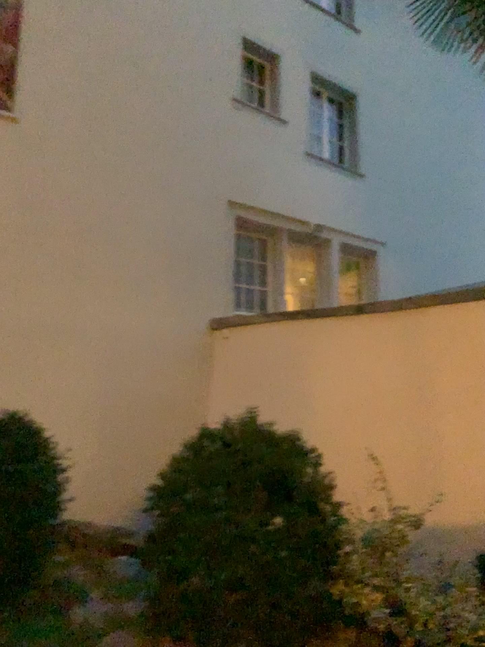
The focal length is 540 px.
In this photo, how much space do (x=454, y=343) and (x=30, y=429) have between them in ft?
10.4

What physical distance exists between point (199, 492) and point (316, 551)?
57 centimetres

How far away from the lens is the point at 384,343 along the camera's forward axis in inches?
184

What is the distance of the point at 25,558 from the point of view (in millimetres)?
2645

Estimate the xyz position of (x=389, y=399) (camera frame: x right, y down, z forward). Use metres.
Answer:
(1.24, 0.70, 4.55)

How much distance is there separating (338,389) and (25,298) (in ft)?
9.43

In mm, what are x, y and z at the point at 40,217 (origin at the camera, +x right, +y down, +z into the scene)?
(-1800, -887, 4852)

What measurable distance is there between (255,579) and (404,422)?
2.56m

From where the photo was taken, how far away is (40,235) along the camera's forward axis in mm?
4840

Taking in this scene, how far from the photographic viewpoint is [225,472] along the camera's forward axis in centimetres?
249

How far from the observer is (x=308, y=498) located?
94.6 inches

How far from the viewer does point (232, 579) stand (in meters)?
2.24

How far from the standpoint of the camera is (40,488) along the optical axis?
2693 millimetres

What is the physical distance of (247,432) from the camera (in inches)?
104

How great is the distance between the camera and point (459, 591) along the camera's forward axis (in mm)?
2217

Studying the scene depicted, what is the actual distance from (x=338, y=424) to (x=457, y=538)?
129 centimetres

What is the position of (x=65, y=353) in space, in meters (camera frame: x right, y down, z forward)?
(-1.59, 0.34, 4.89)
